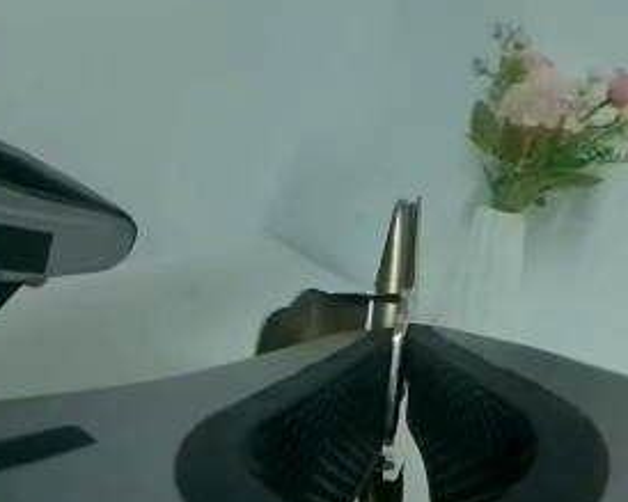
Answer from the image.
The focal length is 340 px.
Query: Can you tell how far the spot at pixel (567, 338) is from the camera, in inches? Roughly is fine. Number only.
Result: 14
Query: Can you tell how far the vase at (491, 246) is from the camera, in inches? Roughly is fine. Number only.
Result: 11
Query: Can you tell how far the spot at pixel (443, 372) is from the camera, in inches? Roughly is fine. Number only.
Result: 4
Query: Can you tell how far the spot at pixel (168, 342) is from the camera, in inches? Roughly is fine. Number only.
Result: 16
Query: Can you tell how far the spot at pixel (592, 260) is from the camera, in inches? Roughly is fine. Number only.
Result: 12
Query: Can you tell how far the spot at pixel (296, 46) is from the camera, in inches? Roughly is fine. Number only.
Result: 23
